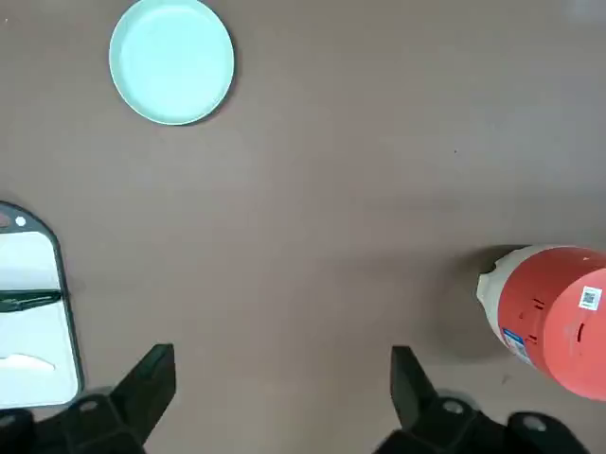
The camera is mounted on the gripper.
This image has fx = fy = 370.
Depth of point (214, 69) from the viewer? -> The camera is 55.5 centimeters from point (214, 69).
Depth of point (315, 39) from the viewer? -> The camera is 55.3 centimeters from point (315, 39).
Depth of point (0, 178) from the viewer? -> The camera is 58.7 centimeters from point (0, 178).
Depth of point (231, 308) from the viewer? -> The camera is 61.2 centimeters from point (231, 308).
